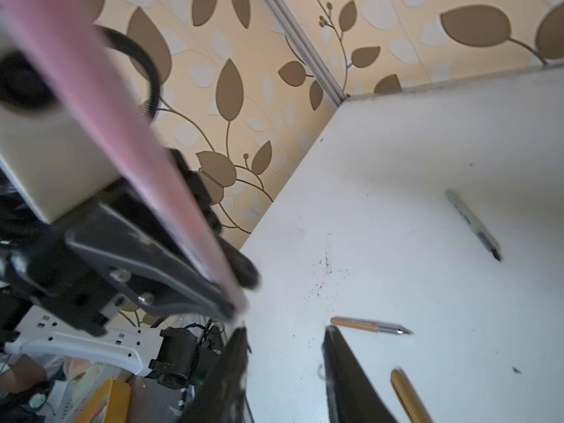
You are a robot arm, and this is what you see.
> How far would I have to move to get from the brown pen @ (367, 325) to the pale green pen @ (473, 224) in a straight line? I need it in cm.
19.8 centimeters
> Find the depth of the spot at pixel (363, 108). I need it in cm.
67.8 centimeters
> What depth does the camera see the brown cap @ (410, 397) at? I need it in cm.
27.7 centimeters
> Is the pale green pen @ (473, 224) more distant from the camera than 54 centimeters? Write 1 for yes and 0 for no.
0
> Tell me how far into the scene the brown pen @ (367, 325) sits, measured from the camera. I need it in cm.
35.2 centimeters
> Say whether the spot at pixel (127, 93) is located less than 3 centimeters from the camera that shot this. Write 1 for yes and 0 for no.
0
